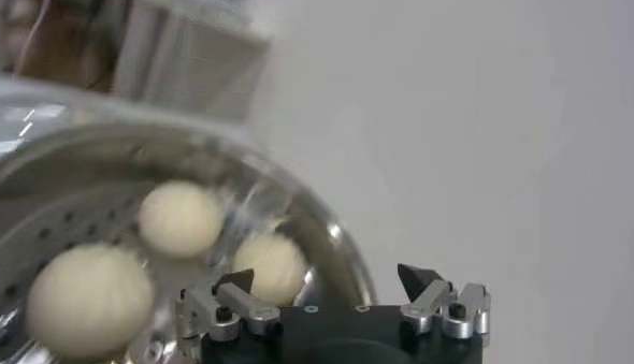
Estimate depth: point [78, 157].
292 mm

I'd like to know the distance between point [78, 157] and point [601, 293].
530 mm

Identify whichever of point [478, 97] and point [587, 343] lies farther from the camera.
Point [478, 97]

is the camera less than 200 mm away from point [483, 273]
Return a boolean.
False

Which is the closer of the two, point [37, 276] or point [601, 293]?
Point [37, 276]

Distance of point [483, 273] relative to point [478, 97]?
241 mm

